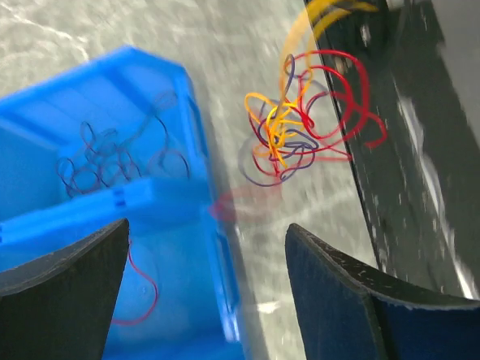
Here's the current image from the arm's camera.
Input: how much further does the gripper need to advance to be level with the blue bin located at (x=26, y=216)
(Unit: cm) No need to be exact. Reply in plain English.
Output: Depth-wise, along the approach, the blue bin located at (x=26, y=216) lies in front of the fingers by 9 cm.
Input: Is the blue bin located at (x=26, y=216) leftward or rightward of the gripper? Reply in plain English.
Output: Relative to the end effector, the blue bin located at (x=26, y=216) falls on the left.
